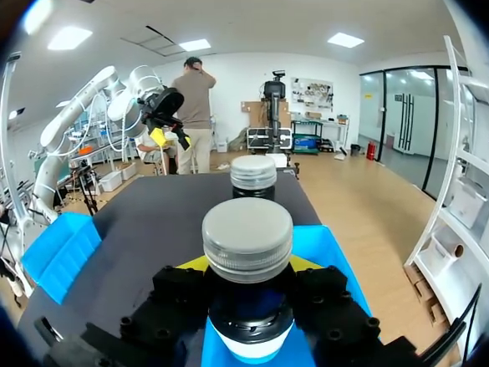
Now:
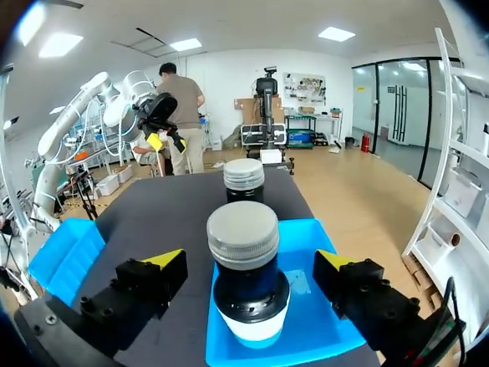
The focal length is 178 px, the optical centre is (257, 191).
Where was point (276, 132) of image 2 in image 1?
[282, 136]
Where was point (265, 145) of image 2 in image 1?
[271, 149]
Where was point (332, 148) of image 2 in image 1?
[337, 155]
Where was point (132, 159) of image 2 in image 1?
[136, 157]
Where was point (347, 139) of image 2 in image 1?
[353, 146]
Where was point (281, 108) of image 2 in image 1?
[288, 112]
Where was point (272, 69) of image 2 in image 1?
[280, 73]
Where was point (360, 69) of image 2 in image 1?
[368, 76]
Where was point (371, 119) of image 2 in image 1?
[377, 127]
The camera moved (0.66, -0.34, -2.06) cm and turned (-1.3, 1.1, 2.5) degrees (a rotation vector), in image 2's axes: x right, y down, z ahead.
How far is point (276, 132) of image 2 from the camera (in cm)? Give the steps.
Same point in image 1: (282, 136)
Lens distortion: small
Without the rotation = (282, 136) rotated by (1.3, -1.1, -2.5) degrees = (276, 131)
Parallax in y = 131 − 132 = -1 px, too small to triangulate
Depth ≈ 335.8 cm
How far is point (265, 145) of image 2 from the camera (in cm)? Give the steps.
Same point in image 1: (271, 149)
Lens distortion: small
Without the rotation = (271, 149) rotated by (1.3, -1.1, -2.5) degrees = (266, 144)
Parallax in x = 266 − 265 = 1 px, too small to triangulate
Depth ≈ 259.0 cm
